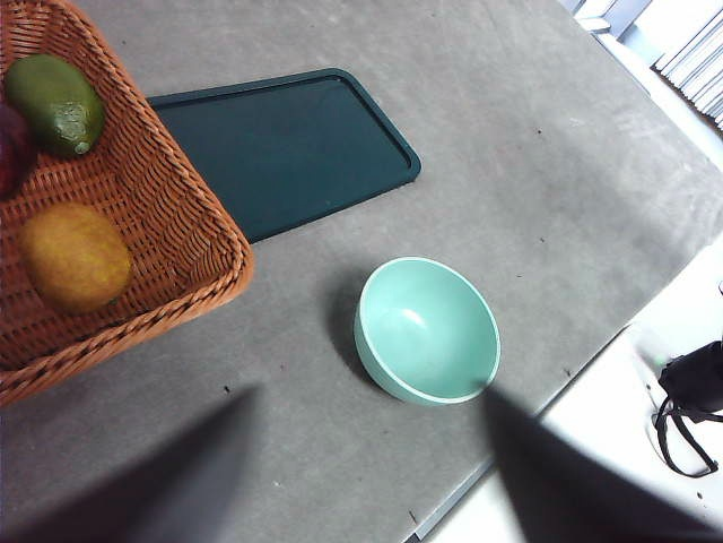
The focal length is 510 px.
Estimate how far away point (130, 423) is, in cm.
32.3
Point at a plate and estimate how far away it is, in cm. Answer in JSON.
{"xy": [288, 148], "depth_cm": 49.6}
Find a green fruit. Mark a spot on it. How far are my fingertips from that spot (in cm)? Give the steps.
Where the fingertips would meet: pixel (374, 395), depth ≈ 12.3 cm
Green fruit: pixel (54, 104), depth ≈ 35.0 cm
Forward = object depth − fingertip depth = 35.0 − 12.3 = 22.7 cm
Right of the fingertips ≈ -21.5 cm
Down from the fingertips ≈ -14.4 cm
Total distance = √(forward² + right² + down²) = √(22.7² + (-21.5)² + (-14.4)²) = 34.4 cm
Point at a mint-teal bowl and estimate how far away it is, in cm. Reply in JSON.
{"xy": [429, 330], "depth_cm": 44.5}
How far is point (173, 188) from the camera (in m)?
0.363
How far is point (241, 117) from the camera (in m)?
0.493
